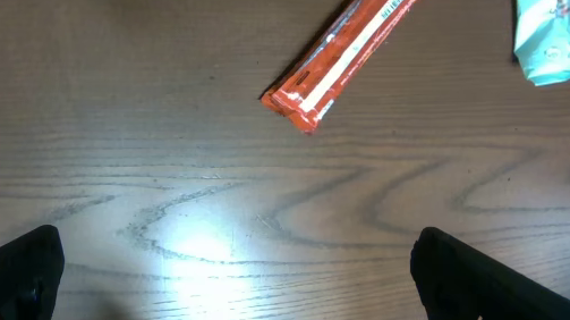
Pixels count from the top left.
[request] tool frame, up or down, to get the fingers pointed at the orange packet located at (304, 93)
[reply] Move the gripper down.
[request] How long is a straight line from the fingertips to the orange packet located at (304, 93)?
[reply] Close to 21.5 cm.
